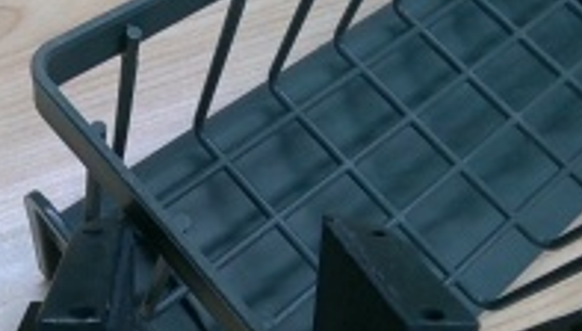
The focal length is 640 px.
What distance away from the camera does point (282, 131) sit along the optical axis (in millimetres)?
198

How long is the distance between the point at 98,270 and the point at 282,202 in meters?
0.11

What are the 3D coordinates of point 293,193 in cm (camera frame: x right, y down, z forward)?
(0.0, 0.8, 19.2)

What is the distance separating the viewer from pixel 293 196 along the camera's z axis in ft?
0.63

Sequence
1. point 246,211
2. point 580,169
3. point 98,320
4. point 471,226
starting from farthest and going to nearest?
point 580,169 → point 471,226 → point 246,211 → point 98,320

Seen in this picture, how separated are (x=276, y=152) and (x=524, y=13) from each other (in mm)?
116

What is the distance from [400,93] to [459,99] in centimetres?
2.1

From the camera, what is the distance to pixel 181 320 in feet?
0.53

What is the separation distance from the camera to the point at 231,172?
0.18 meters

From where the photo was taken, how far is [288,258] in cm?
18.1

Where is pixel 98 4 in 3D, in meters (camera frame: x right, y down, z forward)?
(-0.072, -0.061, 0.238)

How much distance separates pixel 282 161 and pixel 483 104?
0.08 meters

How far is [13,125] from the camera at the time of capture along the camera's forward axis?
0.20 meters

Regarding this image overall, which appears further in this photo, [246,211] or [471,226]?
[471,226]

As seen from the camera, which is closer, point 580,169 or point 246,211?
point 246,211

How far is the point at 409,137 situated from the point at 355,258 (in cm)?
12.8

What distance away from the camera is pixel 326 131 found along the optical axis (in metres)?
0.20

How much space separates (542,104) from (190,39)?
123 millimetres

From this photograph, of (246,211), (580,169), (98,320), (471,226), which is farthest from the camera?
(580,169)

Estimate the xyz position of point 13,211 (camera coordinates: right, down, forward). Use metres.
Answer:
(-0.086, 0.014, 0.188)

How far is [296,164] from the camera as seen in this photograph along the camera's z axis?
19.5cm

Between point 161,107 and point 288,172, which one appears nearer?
point 288,172

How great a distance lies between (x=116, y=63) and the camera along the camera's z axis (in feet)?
0.75
